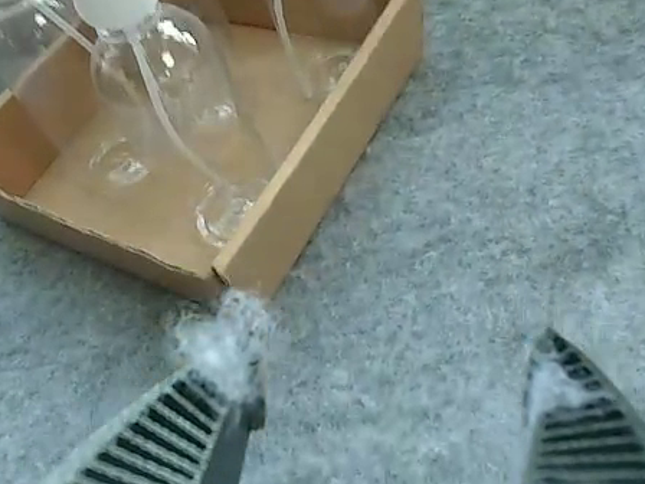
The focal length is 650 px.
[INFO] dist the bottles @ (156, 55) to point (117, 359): 11 centimetres.
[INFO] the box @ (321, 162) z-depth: 23 centimetres.
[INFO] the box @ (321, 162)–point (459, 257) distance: 6 centimetres.
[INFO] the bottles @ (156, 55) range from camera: 19 centimetres.
